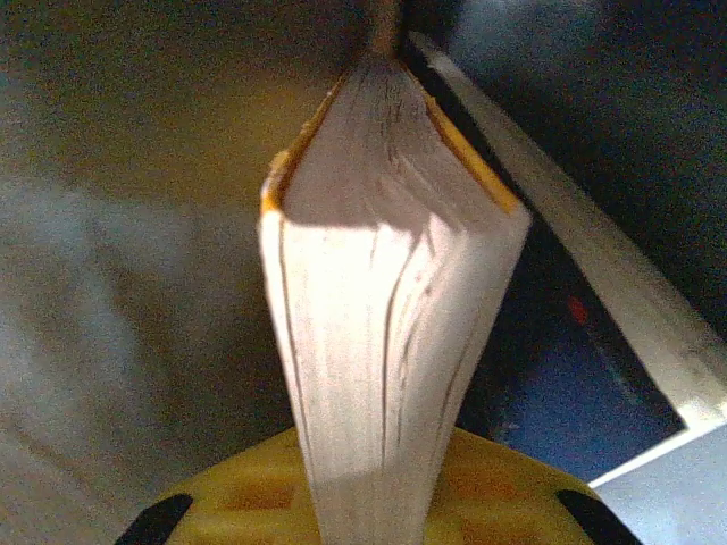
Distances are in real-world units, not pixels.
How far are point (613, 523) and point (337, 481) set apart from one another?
1.37 inches

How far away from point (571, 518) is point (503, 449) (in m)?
0.02

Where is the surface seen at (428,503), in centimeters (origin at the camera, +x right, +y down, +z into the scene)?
(0.8, 3.0, 5.8)

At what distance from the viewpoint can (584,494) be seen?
6.1cm

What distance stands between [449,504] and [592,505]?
0.062 ft

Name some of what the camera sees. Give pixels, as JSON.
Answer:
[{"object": "yellow-covered book", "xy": [386, 295]}]

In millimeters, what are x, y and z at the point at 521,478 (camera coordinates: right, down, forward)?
(23, 31, 66)

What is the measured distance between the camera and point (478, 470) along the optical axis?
7.0 centimetres

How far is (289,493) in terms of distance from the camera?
6.7 centimetres

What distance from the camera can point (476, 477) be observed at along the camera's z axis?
0.229 ft

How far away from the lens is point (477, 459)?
7.2cm

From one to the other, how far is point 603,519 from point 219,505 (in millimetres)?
50

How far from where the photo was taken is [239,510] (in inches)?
2.32

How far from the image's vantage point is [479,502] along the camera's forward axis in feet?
0.20

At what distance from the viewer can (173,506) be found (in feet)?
0.19
